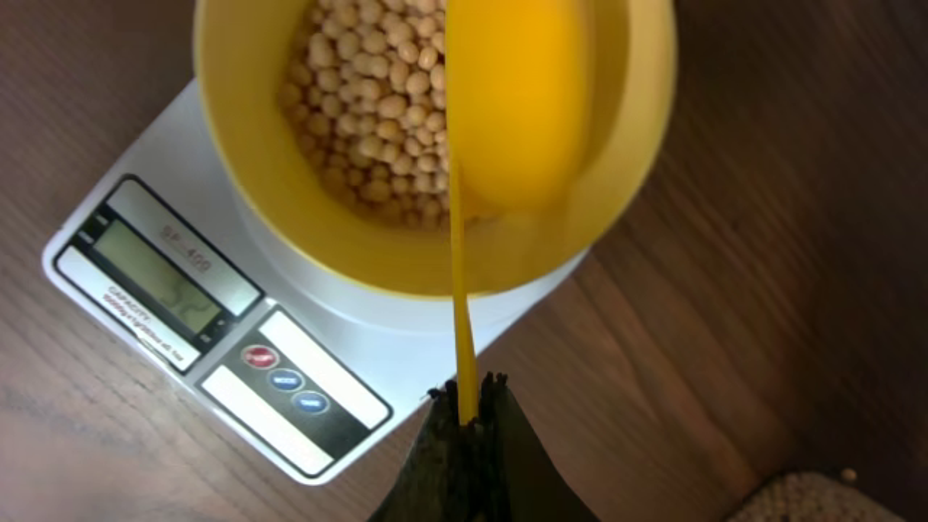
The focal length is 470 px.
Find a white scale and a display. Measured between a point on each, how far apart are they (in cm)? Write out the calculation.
White scale: at (311, 355), depth ≈ 19.5 cm
Display: at (121, 245), depth ≈ 18.2 cm
Gap in the image plane ≈ 8.4 cm
Depth gap = 19.5 − 18.2 = 1.3 cm
Total distance = √(gap in the image plane² + depth gap²) = √(8.4² + 1.3²) = 8.5 cm
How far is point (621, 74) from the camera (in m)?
0.126
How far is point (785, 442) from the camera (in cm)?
24.6
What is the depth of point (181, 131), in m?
0.171
